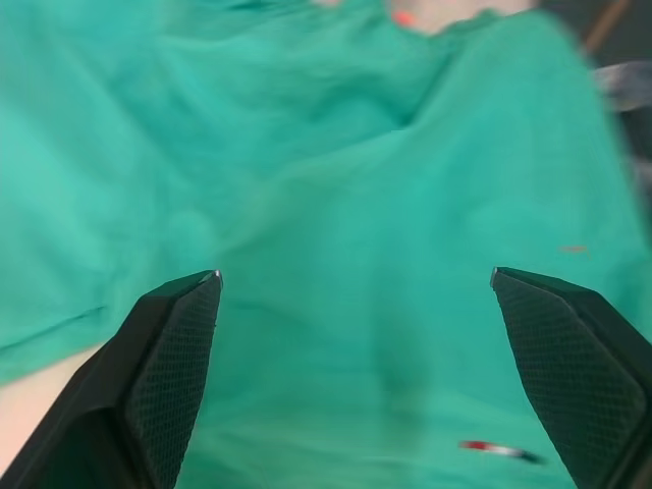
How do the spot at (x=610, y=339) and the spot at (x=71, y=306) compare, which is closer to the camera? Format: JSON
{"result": "spot at (x=610, y=339)"}
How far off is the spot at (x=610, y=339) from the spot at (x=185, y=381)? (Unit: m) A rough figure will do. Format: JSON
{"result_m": 0.07}
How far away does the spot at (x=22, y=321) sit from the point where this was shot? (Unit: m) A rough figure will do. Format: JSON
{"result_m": 0.17}
